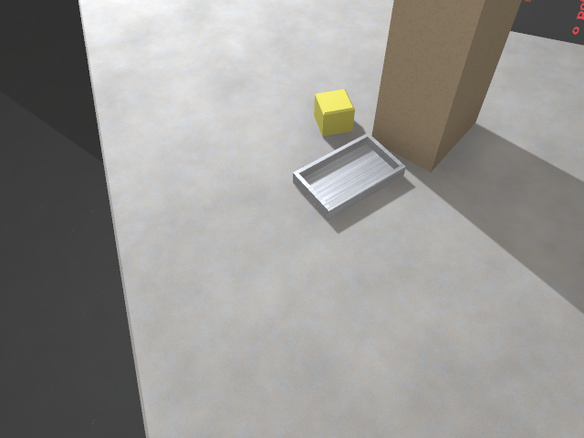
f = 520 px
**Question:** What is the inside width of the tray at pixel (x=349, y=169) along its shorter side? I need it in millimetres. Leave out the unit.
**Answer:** 37

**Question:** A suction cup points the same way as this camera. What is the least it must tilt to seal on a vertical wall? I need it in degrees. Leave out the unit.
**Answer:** 54

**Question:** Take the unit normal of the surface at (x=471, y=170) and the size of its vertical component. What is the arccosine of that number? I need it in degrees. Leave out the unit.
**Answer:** 0

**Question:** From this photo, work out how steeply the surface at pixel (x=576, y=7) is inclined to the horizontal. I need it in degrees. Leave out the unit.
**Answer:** 43

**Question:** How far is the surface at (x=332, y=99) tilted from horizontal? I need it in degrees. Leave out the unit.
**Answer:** 0

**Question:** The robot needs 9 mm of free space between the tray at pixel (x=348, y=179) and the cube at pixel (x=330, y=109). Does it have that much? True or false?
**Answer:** True.

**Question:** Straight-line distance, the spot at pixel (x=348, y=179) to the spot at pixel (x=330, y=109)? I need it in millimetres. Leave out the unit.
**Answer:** 56

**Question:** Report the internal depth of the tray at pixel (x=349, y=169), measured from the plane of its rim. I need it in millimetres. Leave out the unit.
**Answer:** 8

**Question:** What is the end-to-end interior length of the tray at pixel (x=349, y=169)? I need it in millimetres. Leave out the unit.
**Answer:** 65

